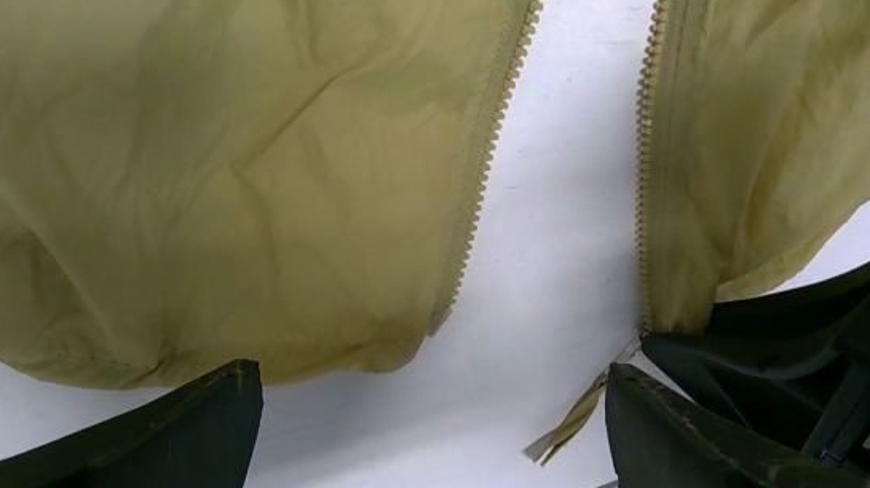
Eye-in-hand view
For alignment with the fabric at (229, 117), would you move the gripper left or right?
left
How much does the wrist need to advance for the fingertips to be even with the fabric at (229, 117)?
about 5.8 centimetres
